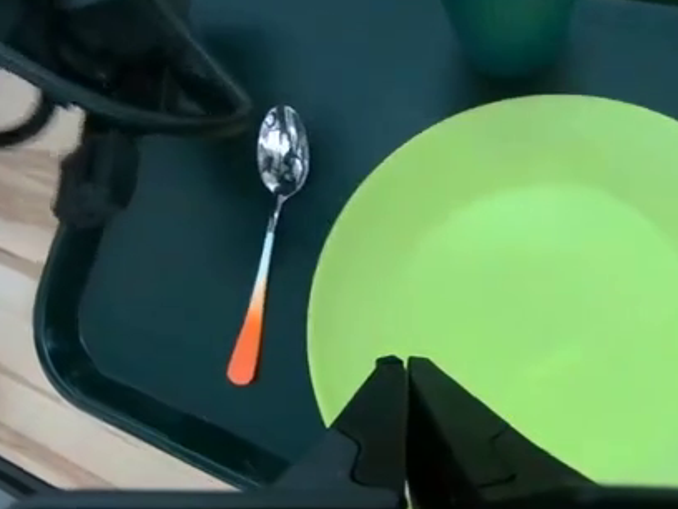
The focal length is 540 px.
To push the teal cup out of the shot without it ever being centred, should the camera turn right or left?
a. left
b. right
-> a
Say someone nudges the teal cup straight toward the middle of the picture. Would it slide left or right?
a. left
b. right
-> a
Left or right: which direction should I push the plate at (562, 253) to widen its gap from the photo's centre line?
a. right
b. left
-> a
